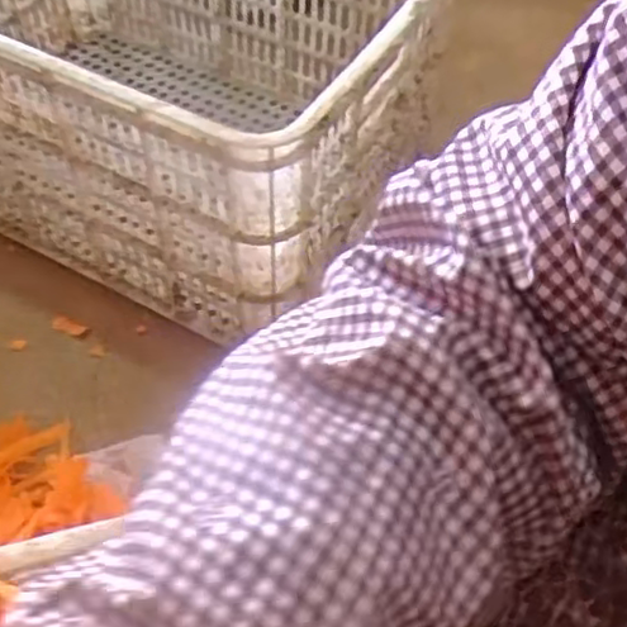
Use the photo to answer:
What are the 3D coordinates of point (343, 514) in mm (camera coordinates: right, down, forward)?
(9, 57, 238)

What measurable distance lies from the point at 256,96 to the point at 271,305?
15.22 inches

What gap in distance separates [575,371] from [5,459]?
0.643 meters

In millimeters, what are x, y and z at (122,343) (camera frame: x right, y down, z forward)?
(-206, 32, 905)

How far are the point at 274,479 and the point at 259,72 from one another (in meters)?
0.918

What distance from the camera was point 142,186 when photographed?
30.46 inches

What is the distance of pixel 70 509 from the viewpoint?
0.758 m

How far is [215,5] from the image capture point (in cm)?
104.8

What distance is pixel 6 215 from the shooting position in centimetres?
94.4

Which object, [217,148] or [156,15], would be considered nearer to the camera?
[217,148]

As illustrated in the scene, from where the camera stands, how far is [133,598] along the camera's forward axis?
21.9cm

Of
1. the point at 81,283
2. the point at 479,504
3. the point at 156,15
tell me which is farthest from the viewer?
the point at 156,15

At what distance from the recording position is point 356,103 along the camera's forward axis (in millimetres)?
727

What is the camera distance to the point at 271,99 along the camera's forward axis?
3.598 feet

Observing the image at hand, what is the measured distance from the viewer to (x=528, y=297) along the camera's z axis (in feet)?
0.902

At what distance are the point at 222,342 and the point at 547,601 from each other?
60.7 cm

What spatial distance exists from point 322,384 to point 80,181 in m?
0.622

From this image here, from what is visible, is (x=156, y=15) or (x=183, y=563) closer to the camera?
(x=183, y=563)

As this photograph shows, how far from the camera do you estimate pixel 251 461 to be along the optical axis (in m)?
0.248

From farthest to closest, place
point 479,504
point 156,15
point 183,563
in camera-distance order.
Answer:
point 156,15
point 479,504
point 183,563

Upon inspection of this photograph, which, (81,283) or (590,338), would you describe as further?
(81,283)

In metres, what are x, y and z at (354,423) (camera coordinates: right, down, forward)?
(0.013, 0.034, 0.262)

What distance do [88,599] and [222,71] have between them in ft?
3.176
